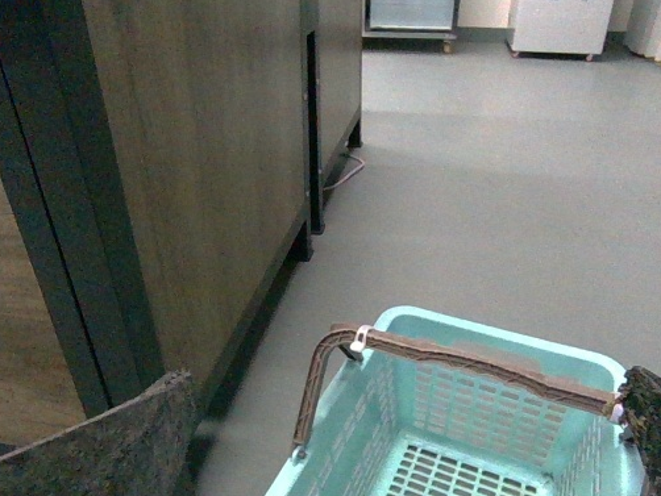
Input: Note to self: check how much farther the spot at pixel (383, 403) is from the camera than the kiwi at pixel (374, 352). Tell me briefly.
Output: I don't see any kiwi in this image.
